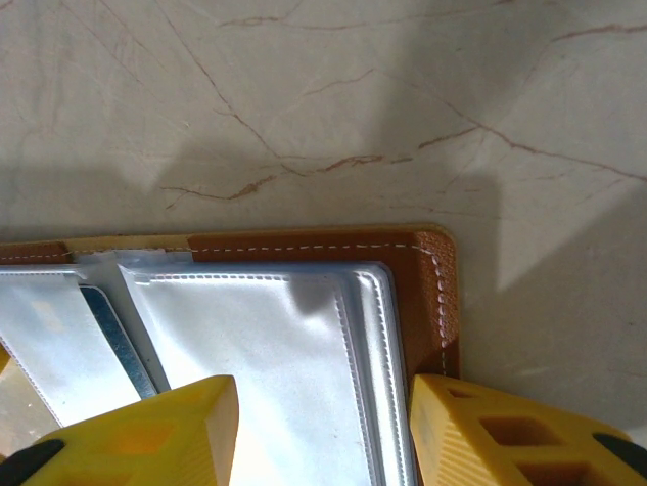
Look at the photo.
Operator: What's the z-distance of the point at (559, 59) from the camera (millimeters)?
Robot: Depth: 57 mm.
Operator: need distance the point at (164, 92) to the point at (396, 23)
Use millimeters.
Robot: Approximately 47 mm.
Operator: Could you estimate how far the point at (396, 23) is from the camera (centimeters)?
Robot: I'd say 6.1 cm.
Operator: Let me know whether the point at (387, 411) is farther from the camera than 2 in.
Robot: Yes
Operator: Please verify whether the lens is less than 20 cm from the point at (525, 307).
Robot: Yes
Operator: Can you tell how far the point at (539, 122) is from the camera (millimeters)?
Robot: Close to 61 mm.
